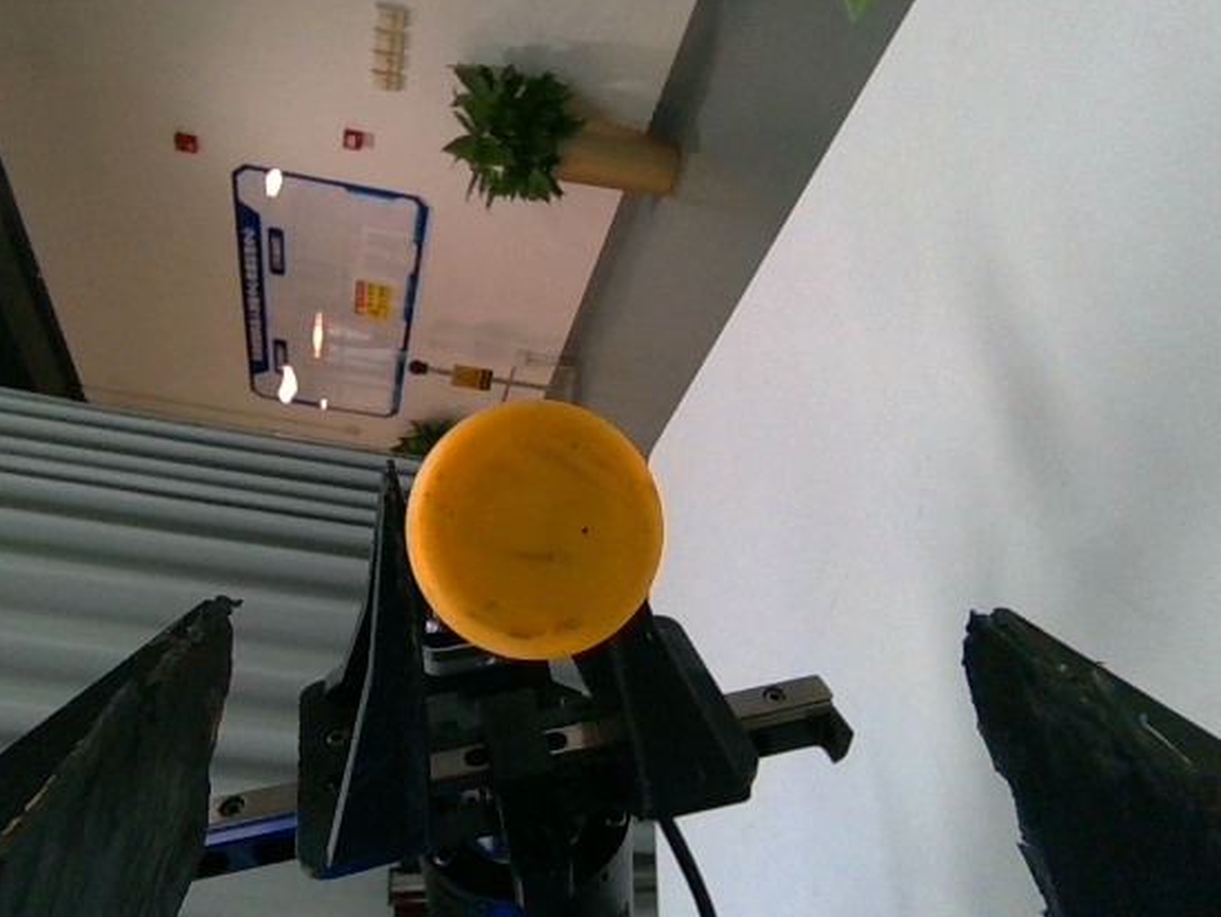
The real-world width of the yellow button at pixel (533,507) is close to 3.7 cm.
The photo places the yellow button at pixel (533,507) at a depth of 12.9 cm.
